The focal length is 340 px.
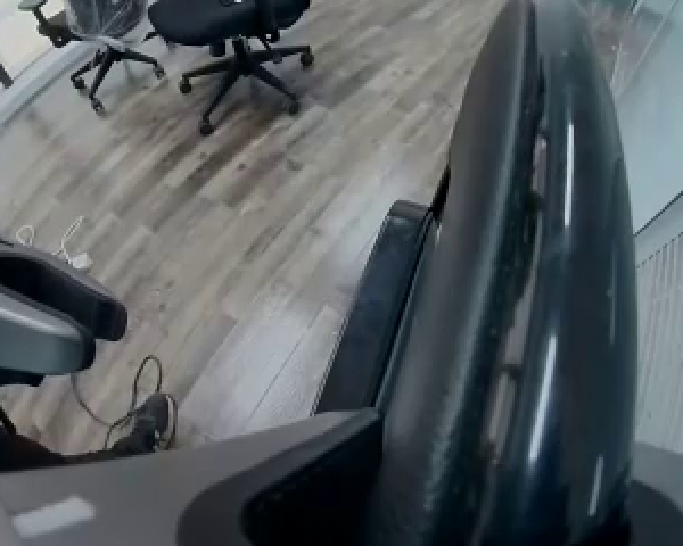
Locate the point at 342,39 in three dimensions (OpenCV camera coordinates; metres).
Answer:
(-0.061, -1.354, 1.806)

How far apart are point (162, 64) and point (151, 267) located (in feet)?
4.747

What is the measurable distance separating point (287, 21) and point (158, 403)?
150.1 cm

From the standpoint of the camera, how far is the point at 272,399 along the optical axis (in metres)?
0.998

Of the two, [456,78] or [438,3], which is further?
[438,3]

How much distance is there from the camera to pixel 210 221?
131.1cm

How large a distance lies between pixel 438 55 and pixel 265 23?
982mm

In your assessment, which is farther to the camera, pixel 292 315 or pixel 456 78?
pixel 456 78

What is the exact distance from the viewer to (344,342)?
291 millimetres

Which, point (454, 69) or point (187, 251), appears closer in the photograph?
point (187, 251)

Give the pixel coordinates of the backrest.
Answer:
(524, 217)

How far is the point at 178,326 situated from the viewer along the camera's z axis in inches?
45.07

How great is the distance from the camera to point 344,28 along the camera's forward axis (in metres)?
1.869

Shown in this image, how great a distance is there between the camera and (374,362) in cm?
27.9

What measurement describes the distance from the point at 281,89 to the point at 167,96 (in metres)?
0.743

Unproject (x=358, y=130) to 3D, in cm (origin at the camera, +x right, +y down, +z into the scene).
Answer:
(5.3, -60.8, 142.2)

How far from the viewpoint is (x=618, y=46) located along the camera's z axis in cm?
164.3

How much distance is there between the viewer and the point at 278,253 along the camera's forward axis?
120.3cm
